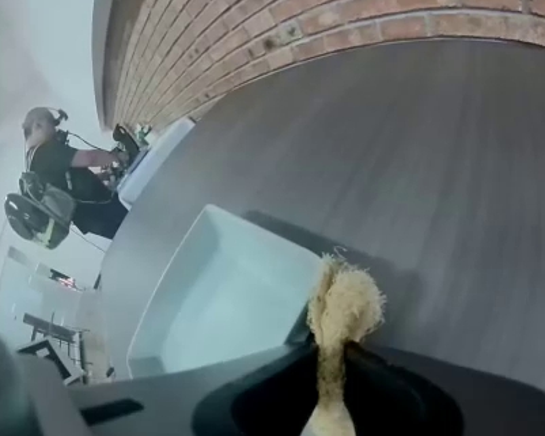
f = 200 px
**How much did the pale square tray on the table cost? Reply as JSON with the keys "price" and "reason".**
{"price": null, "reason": "The photo can't show what the tray cost."}

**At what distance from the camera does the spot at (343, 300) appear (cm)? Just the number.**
9.5

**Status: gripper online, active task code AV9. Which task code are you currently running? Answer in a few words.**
Task code AV9

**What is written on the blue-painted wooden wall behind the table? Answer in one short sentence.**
The wall behind the table is reddish brick, not blue-painted wood.

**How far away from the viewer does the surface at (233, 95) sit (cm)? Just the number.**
70.2

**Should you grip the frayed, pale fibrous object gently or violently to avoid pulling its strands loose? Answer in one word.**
Gently

